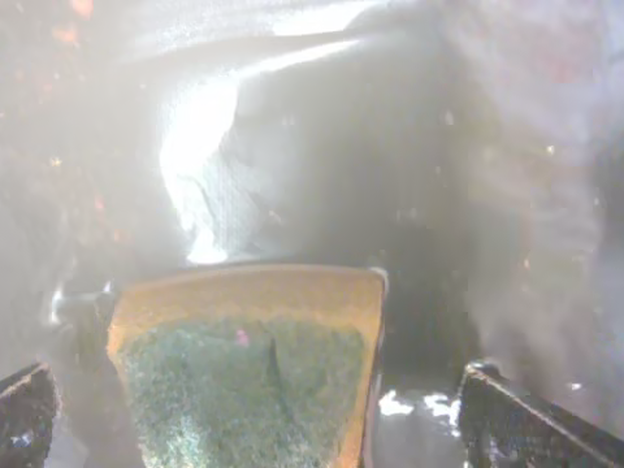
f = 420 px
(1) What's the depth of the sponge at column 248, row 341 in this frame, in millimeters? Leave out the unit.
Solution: 81
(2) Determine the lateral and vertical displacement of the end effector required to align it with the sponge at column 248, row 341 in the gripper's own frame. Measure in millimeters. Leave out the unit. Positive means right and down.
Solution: [-1, -18]
